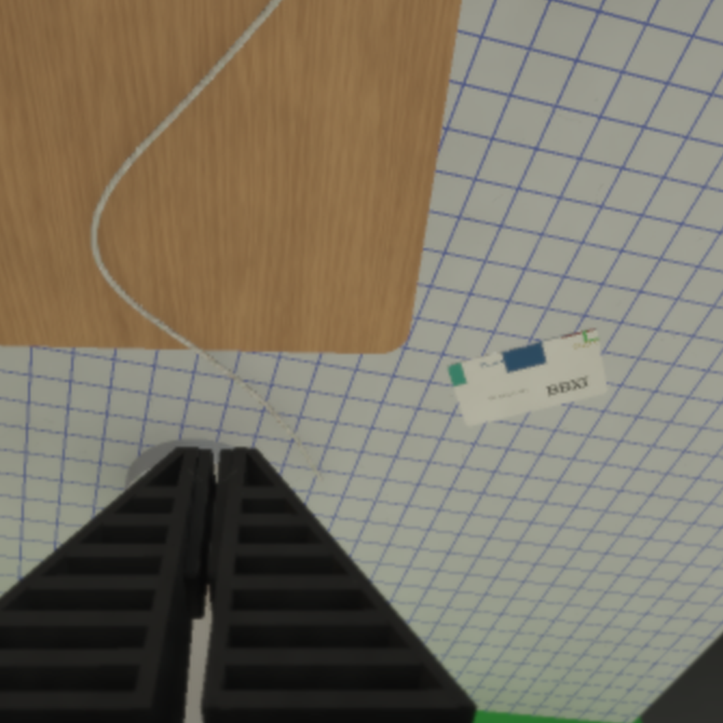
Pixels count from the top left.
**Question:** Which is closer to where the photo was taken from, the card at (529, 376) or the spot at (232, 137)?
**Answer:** the spot at (232, 137)

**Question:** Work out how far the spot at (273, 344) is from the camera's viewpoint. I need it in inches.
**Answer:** about 20.1 inches

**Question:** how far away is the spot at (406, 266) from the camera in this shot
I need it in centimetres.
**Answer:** about 47.9 centimetres

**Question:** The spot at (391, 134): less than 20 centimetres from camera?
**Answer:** no

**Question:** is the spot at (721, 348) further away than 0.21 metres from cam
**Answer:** yes

